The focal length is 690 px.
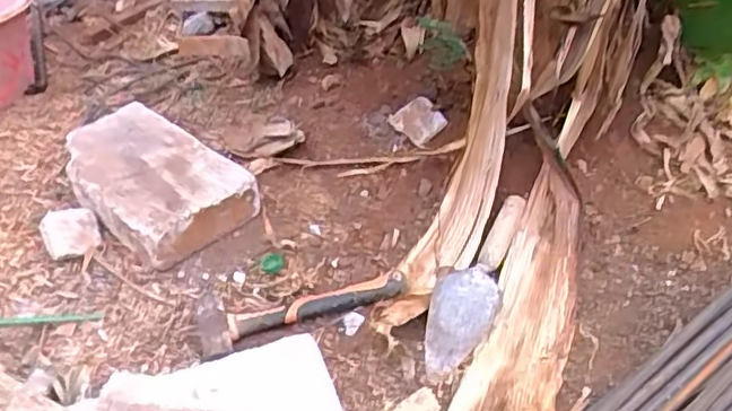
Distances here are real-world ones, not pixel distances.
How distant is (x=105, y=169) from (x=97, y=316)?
275mm

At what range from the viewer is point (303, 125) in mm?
1306

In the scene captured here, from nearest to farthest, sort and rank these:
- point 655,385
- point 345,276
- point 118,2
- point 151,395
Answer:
point 151,395 < point 655,385 < point 345,276 < point 118,2

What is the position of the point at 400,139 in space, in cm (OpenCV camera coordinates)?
(5.9, -11.4, 117.9)

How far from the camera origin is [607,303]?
36.99 inches

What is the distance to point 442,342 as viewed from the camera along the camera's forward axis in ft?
2.912

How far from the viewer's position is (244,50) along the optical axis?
1504 millimetres

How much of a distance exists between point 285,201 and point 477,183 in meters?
0.331

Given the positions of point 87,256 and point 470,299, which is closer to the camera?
point 470,299

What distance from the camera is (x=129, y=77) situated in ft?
5.303

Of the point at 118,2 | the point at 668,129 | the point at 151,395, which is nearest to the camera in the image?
the point at 151,395

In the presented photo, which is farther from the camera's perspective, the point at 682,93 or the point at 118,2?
the point at 118,2

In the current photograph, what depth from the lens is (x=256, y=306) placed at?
94.5cm

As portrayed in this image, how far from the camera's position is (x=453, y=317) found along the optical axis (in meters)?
0.903

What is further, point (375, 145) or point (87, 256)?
point (375, 145)

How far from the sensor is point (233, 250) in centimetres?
107.4

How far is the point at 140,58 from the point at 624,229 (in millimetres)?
1234

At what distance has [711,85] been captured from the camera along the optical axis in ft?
3.712

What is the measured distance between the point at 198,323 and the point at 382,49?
0.648 meters

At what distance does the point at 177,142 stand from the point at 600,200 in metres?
0.705

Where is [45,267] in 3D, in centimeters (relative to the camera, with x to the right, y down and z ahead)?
(-49.8, 9.6, 106.7)

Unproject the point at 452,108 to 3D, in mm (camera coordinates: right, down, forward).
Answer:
(148, -166, 1177)

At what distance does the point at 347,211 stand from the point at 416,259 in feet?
0.491
